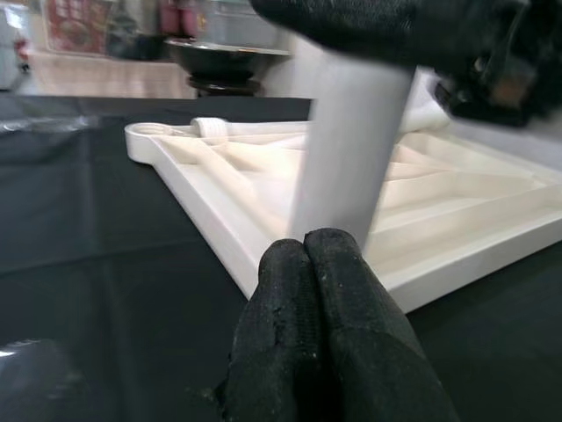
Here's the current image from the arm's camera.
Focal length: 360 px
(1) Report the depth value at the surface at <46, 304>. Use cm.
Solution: 21.3 centimeters
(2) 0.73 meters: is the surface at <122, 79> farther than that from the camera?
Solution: Yes
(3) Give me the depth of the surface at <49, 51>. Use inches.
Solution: 41.7 inches
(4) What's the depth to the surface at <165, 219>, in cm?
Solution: 31.2 centimeters
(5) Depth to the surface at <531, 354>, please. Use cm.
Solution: 22.1 centimeters
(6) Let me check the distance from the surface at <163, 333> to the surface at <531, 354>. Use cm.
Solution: 22.2 centimeters
